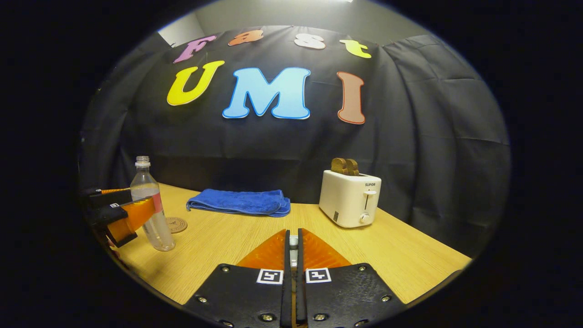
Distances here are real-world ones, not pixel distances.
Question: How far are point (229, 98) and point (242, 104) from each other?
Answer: Approximately 7.5 cm.

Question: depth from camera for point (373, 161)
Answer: That's 60.7 cm.

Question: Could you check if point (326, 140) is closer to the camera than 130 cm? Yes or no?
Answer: yes

